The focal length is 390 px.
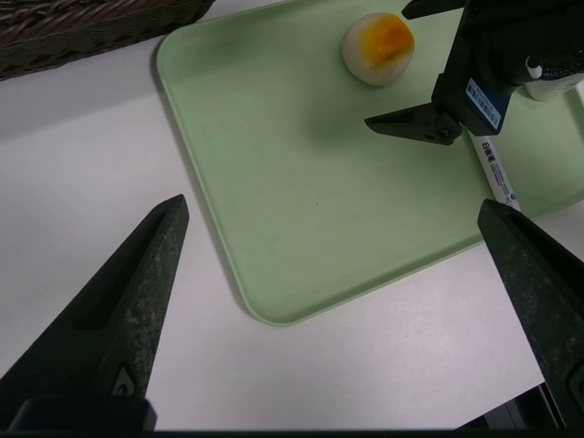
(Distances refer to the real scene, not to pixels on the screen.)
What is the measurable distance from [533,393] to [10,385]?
16.62 inches

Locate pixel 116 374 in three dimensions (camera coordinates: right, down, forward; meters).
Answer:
(-0.033, 0.029, 0.074)

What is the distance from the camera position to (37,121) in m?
0.325

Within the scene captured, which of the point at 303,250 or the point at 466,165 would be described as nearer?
the point at 303,250

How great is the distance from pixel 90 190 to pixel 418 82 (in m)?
0.309

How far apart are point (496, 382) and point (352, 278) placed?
6.37 inches

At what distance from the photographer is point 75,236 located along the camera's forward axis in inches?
12.48

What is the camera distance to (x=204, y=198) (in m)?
0.334

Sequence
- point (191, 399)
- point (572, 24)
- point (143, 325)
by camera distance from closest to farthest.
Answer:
point (143, 325)
point (572, 24)
point (191, 399)

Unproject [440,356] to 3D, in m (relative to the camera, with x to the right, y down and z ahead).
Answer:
(0.131, 0.122, 0.341)

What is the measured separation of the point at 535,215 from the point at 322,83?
240mm

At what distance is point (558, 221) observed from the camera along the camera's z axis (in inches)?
14.68

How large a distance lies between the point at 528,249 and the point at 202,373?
28.1cm

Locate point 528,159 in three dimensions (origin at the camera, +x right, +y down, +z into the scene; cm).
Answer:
(23.2, -5.9, 37.6)

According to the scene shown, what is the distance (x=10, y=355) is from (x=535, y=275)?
35.4 centimetres

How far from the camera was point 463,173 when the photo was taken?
1.200 feet

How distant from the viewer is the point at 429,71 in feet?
1.231

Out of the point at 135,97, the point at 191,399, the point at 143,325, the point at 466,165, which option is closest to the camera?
the point at 143,325

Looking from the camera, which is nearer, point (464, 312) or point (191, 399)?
point (191, 399)

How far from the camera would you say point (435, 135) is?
0.807ft

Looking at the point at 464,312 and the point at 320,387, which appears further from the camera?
the point at 464,312

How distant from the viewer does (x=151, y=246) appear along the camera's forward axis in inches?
3.83

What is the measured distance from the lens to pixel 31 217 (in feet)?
1.032
